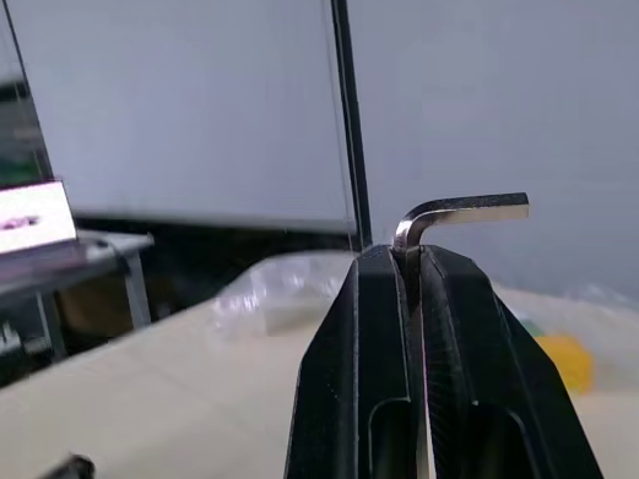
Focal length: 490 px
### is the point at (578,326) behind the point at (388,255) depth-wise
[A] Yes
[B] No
[A]

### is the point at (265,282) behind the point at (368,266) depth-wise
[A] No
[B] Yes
[B]

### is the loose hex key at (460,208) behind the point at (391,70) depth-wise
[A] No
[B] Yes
[A]

